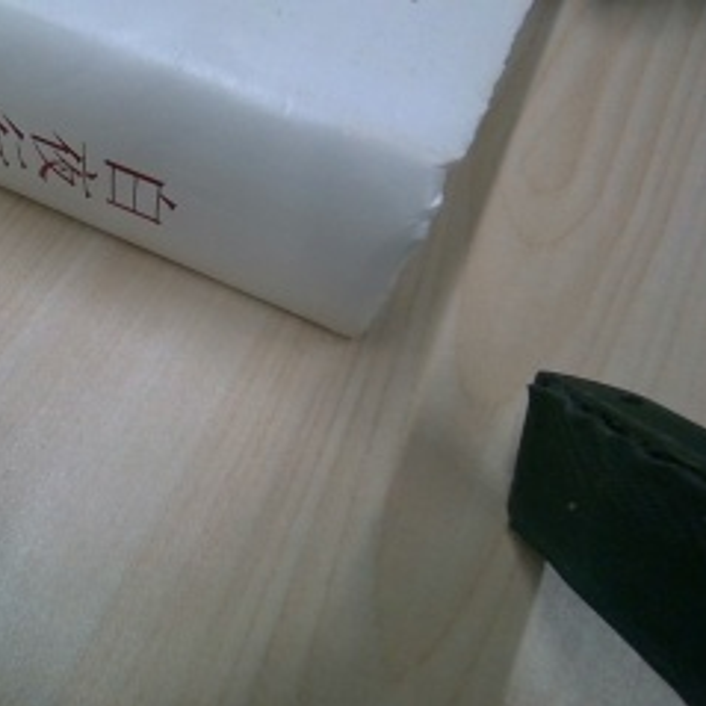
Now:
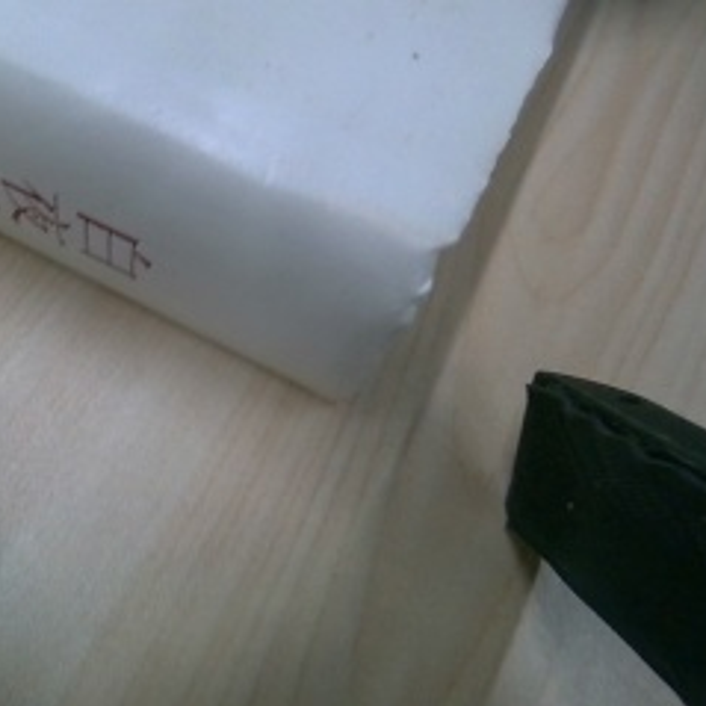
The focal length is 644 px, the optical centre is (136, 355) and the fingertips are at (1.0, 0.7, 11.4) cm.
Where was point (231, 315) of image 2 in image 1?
[247, 255]
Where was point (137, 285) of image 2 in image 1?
[160, 231]
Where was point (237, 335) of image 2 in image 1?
[252, 277]
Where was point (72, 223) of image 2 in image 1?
[99, 172]
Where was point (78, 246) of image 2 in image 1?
[103, 196]
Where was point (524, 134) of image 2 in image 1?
[517, 71]
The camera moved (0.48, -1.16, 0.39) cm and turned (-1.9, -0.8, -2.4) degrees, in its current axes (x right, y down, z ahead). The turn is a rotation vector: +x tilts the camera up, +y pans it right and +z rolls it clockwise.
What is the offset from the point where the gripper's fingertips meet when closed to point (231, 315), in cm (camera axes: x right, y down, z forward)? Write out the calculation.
In image 1: (247, 255)
Lens distortion: small
Without the rotation = (247, 255) rotated by (1.9, 0.8, 2.4) degrees = (262, 238)
Shift in y = 238 - 315 = -77 px
Pixels from centre = 238 - 355 = -117 px
Depth = (focal length · move down - pixels from centre · move ahead) / shift = (644 · (-1.16) - (-117) · 0.39) / (-77) = (-747.04 - (-45.63)) / (-77) = -701.41 / (-77) = 9.1 cm
Right of the camera = (x - centre x) · depth / focal length = (231 - 136) · 9.1 / 644 = 1.3 cm
Down from the camera = (y - centre y) · depth / focal length = (315 - 355) · 9.1 / 644 = -0.6 cm
From the fingertips = (right, down, depth) - fingertips = (1.3, -0.6, 9.1) - (1.0, 0.7, 11.4) = (0.3, -1.3, -2.3) cm
Would the fingertips close on that exact spot? no
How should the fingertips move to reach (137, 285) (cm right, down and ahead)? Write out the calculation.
In image 1: (160, 231)
Lens distortion: small
Without the rotation = (160, 231) rotated by (1.9, 0.8, 2.4) degrees = (175, 210)
Shift in y = 210 - 285 = -75 px
Pixels from centre = 210 - 355 = -145 px
Depth = (focal length · move down - pixels from centre · move ahead) / shift = (644 · (-1.16) - (-145) · 0.39) / (-75) = (-747.04 - (-56.55)) / (-75) = -690.49 / (-75) = 9.2 cm
Right of the camera = (x - centre x) · depth / focal length = (137 - 136) · 9.2 / 644 = 0.0 cm
Down from the camera = (y - centre y) · depth / focal length = (285 - 355) · 9.2 / 644 = -1.0 cm
From the fingertips = (right, down, depth) - fingertips = (0.0, -1.0, 9.2) - (1.0, 0.7, 11.4) = (-1.0, -1.7, -2.2) cm
Would the fingertips close on that exact spot? no
